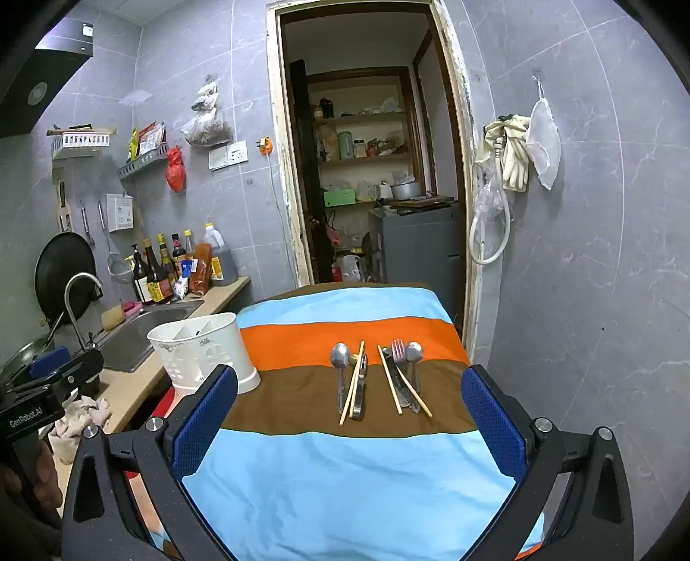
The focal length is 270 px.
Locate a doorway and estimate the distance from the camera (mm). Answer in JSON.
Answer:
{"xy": [371, 173], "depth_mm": 2133}

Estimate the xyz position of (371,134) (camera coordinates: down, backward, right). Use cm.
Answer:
(-135.1, -200.2, 21.2)

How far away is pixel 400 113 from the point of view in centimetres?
183.0

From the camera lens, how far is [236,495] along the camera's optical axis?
0.219m

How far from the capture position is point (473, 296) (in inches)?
42.43

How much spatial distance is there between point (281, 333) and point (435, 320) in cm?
34.9

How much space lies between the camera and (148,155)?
2.421ft

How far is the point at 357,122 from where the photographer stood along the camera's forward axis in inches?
76.82

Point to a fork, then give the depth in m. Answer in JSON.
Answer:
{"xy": [400, 363], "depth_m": 0.445}

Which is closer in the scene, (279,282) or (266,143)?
(266,143)

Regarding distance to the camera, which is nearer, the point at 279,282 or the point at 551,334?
the point at 551,334

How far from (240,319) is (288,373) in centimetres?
28.8

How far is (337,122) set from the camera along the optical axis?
1.921 m

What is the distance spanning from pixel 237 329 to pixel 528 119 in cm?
93.1

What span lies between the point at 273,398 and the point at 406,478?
244 millimetres

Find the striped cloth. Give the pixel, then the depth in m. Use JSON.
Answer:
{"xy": [345, 483], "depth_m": 0.237}

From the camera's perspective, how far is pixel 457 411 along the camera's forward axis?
317mm

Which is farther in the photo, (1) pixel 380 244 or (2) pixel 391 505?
(1) pixel 380 244

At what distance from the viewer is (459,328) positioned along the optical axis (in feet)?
4.302

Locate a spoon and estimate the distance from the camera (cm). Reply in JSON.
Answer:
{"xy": [340, 364], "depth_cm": 45.2}

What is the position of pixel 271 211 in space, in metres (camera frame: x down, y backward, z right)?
(-0.305, -0.959, -0.288)
